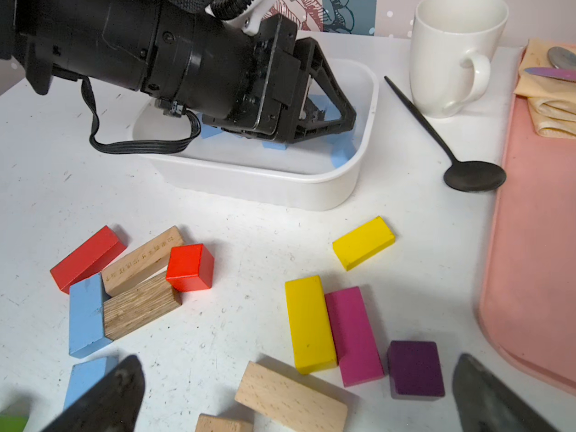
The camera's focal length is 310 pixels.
- How far do I need to slide sideways to line up with the blue bar at 87,314?
- Roughly 0.182 meters to the left for the blue bar at 87,314.
- What's the approach-axis offset to the blue bar at 87,314 from the fingertips?
- Around 0.128 meters forward.
